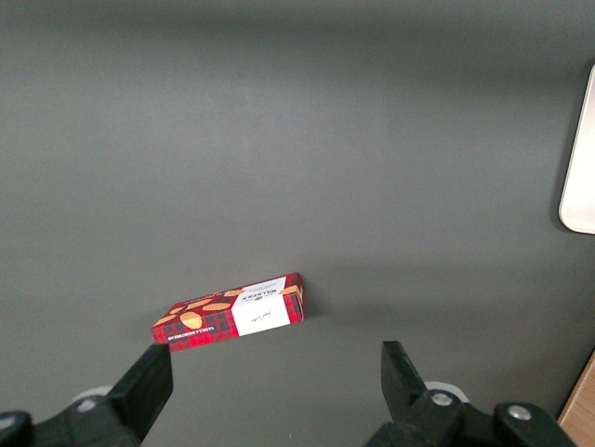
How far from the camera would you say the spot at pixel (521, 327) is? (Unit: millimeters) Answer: It's 571 mm away.
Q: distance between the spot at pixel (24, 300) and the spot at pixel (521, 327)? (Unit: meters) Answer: About 0.80 m, straight-line.
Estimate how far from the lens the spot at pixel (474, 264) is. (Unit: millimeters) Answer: I'd say 555 mm.
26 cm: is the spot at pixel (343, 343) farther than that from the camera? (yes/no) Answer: yes
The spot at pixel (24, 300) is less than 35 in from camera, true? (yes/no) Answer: yes
